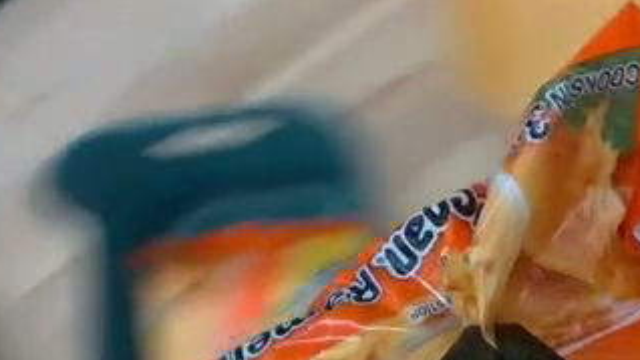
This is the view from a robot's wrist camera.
<question>I need to know which is nearer the camera, the crinkly orange plastic ramen packet seen at column 586, row 320 or the point at column 325, row 53.</question>
<answer>crinkly orange plastic ramen packet seen at column 586, row 320</answer>
<question>Depth to the point at column 314, row 107, please. (in cm) Leave out the unit.</question>
<answer>35.0</answer>
<question>need distance the crinkly orange plastic ramen packet seen at column 586, row 320 to the point at column 325, row 53
(in cm) Leave out the unit.</question>
<answer>26.7</answer>
<question>What is the true 3D distance from the point at column 494, row 67 to the point at column 302, row 77? (in cm) Leave out the unit.</question>
<answer>10.1</answer>
<question>The point at column 260, row 208 is how far from the camera? (in cm) Leave out the unit.</question>
<answer>33.2</answer>
<question>Tell me the distance from the viewpoint to the point at column 403, row 131. (in cm) Leave out the unit.</question>
<answer>33.2</answer>
